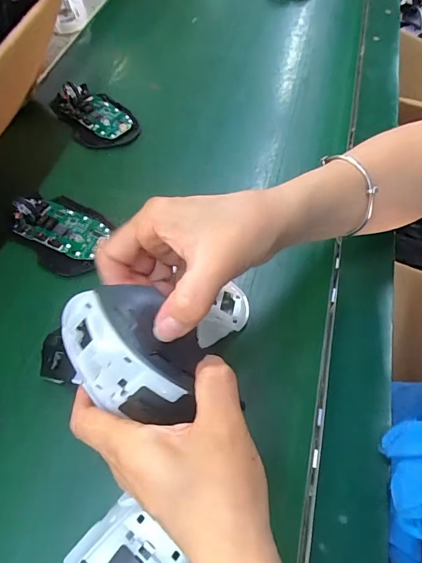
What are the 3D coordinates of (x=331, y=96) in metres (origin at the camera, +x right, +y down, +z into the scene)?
(0.183, -0.279, 0.590)

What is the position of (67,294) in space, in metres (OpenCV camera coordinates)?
(-0.127, 0.011, 0.343)

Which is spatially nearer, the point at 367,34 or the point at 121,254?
the point at 121,254

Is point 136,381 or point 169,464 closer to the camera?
point 169,464

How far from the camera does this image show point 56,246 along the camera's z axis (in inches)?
14.20

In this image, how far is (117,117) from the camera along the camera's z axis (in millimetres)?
461

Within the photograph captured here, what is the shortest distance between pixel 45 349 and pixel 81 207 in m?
0.156

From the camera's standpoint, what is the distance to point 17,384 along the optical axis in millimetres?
304

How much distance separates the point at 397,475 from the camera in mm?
252

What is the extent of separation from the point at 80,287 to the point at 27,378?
8.6 centimetres

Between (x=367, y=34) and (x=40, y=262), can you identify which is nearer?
(x=40, y=262)

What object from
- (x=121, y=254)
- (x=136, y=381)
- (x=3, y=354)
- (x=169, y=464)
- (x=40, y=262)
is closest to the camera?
(x=169, y=464)

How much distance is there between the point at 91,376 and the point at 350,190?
0.208 metres

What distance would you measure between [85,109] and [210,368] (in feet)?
1.303

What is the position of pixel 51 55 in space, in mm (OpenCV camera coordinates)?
(-222, -316, 545)

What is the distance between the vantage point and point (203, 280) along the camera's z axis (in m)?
0.200

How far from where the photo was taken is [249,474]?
0.582 ft

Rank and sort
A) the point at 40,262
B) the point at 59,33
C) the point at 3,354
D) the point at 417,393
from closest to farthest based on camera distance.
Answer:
the point at 3,354
the point at 40,262
the point at 417,393
the point at 59,33

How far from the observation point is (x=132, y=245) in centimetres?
22.9

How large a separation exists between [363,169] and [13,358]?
307mm

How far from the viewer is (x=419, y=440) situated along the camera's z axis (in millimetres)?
255

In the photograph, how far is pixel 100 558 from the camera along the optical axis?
0.733ft

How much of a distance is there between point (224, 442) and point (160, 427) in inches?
1.41
